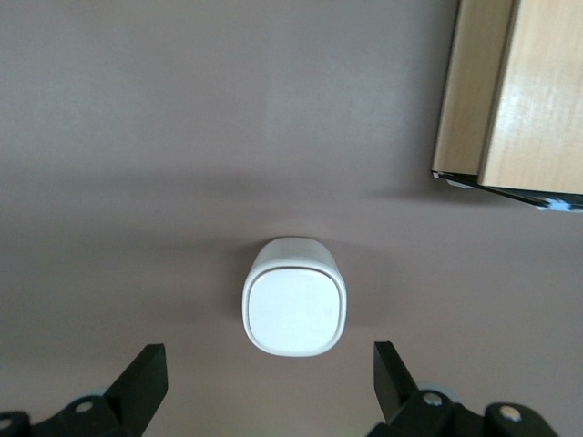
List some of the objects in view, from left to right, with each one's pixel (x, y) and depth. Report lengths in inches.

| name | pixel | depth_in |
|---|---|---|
| white plastic container | [294, 297] | 17.3 |
| light wooden box | [512, 116] | 14.3 |

